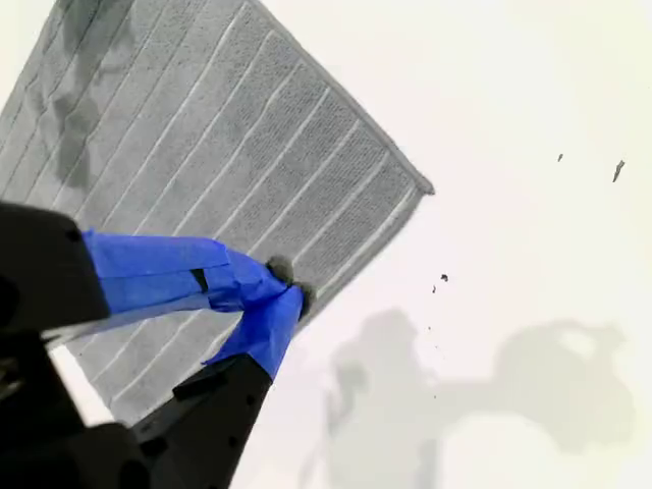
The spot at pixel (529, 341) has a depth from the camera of 22 centimetres.
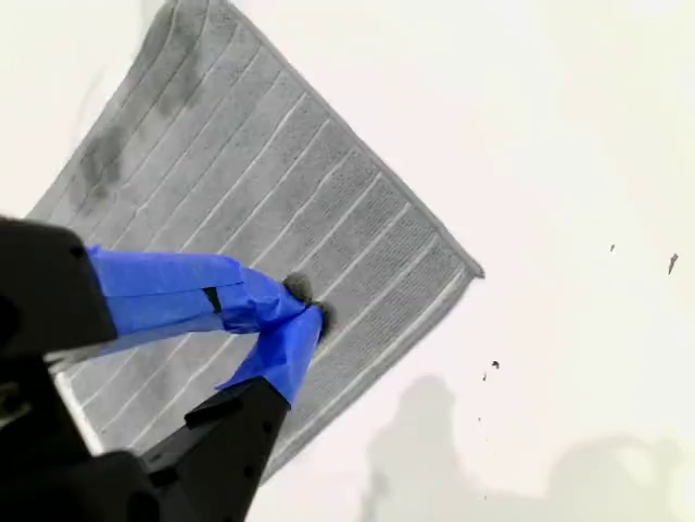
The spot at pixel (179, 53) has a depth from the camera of 31 centimetres.
